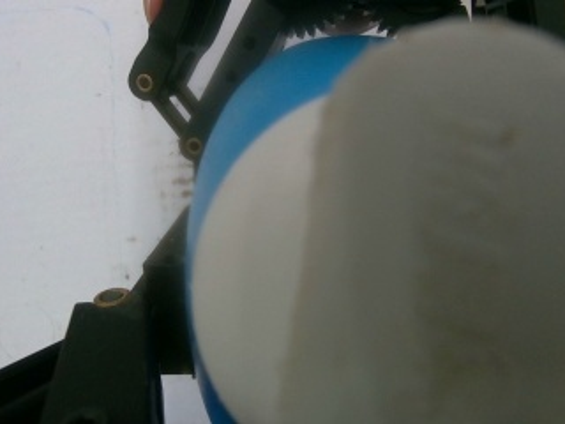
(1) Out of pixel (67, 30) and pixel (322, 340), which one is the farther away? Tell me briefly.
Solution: Comparing pixel (67, 30) with pixel (322, 340), the object at greater depth is pixel (67, 30).
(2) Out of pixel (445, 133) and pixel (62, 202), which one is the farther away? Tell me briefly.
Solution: Comparing pixel (445, 133) with pixel (62, 202), the object at greater depth is pixel (62, 202).
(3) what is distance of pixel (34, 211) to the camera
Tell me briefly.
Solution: From the lens, pixel (34, 211) is about 328 millimeters away.
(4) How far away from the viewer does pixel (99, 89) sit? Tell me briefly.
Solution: The range from the camera to pixel (99, 89) is 325 millimeters.
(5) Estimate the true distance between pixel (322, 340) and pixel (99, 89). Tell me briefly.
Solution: Measured point to point, pixel (322, 340) and pixel (99, 89) are 334 millimeters apart.
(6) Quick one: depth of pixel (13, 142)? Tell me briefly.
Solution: The distance between the lens and pixel (13, 142) is 329 millimeters.
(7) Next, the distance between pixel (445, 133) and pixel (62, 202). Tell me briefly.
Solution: As the crow flies, pixel (445, 133) to pixel (62, 202) is 343 millimeters.
